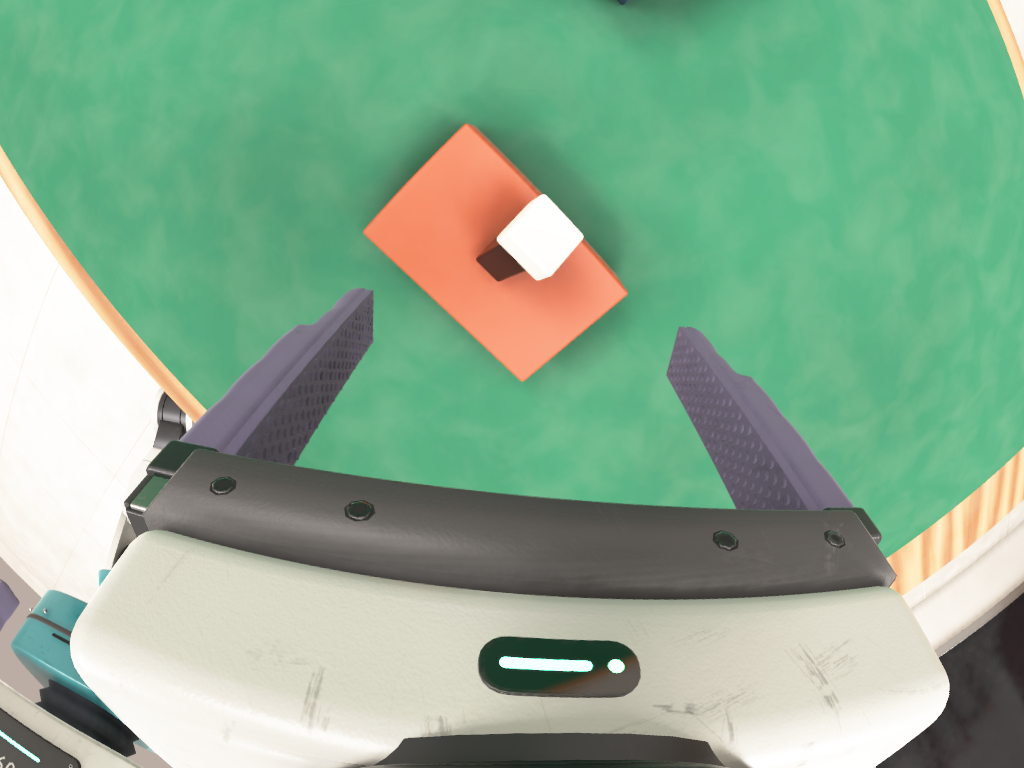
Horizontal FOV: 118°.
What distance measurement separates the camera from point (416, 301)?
0.35 metres

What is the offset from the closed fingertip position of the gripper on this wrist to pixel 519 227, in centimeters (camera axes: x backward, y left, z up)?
(-1.4, 0.2, 5.0)

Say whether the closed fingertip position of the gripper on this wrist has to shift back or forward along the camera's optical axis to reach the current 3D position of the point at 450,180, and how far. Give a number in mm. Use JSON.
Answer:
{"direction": "forward", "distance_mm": 58}

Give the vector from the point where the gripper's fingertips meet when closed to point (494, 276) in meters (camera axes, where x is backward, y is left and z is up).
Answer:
(-0.076, 0.016, 0.040)

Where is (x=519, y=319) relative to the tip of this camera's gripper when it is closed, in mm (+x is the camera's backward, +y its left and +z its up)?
(-97, 1, 18)

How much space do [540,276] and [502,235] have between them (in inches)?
1.06

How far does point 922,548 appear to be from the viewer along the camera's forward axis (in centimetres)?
48.7

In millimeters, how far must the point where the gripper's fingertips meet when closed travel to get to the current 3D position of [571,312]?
102

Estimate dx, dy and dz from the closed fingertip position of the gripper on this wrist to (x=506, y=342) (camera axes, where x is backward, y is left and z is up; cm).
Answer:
(-10.4, 0.9, 0.4)

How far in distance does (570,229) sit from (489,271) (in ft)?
0.21

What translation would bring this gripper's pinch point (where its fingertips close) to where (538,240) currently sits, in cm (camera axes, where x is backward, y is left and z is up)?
(-1.8, -0.7, 4.5)

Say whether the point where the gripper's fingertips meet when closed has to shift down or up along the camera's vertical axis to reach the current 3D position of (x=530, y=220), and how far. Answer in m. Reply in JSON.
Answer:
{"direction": "up", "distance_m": 0.054}

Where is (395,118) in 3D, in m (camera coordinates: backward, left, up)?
(-0.287, 0.076, 0.173)

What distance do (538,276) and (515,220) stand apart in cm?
2.9

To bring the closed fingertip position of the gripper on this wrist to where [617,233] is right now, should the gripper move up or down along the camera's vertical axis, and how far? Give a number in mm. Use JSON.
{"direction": "up", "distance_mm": 80}

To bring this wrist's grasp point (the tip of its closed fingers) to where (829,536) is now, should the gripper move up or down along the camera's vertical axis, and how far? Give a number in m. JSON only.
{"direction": "down", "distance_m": 0.049}

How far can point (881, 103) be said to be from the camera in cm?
26.0

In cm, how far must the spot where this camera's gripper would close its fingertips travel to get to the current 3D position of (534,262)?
4.0

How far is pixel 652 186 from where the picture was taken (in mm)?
305

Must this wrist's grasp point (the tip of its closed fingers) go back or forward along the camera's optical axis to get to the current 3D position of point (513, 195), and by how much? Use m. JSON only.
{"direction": "forward", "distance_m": 0.062}
